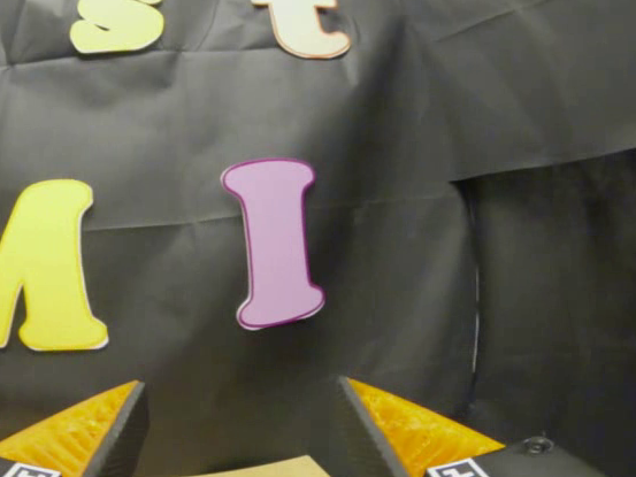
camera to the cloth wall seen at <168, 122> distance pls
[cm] 57.3 cm
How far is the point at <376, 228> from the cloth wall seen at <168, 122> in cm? 43.8 cm
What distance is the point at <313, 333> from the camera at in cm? 63.0 cm
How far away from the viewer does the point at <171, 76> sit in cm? 59.6 cm
